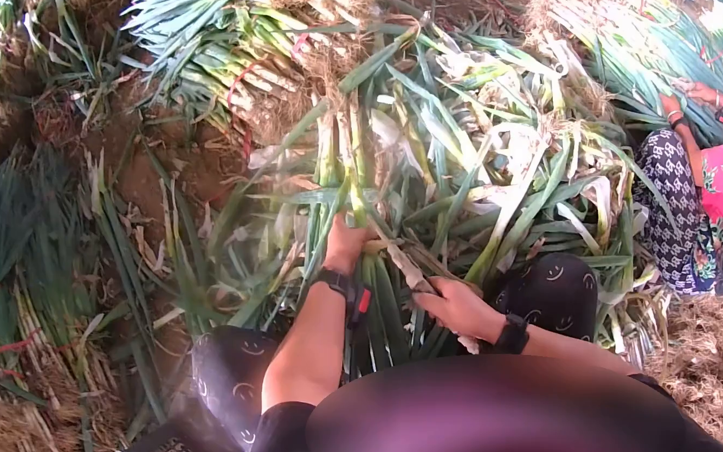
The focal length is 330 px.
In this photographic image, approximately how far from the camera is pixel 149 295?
78.3cm

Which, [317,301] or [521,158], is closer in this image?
[317,301]

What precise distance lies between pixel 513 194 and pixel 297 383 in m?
0.472

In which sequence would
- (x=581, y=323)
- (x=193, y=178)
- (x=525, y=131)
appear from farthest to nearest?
(x=193, y=178)
(x=525, y=131)
(x=581, y=323)

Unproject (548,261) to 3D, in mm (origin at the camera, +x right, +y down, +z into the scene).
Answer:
(284, 58, 451)

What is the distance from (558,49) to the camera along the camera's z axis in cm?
67.0

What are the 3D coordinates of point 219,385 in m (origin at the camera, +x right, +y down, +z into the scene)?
(-0.167, 0.186, 0.332)

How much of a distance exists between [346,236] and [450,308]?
0.669ft

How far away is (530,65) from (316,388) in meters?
0.782

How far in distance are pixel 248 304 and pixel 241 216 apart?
0.235m

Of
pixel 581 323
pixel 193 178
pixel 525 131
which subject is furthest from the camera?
pixel 193 178

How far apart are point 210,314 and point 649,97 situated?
1.444 metres

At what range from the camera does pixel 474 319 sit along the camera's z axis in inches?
15.64

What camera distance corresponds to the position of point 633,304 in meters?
0.850

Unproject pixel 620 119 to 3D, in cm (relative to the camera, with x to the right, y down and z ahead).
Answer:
(83.1, -33.5, 79.3)

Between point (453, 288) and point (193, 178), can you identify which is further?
point (193, 178)

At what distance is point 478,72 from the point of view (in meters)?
0.710

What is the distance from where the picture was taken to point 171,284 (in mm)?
778

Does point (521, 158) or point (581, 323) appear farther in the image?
point (521, 158)

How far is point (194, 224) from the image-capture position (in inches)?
33.09

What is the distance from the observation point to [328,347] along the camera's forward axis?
1.264 feet

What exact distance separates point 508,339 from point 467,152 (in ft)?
1.251

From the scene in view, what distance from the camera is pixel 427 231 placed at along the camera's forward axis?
2.222 ft
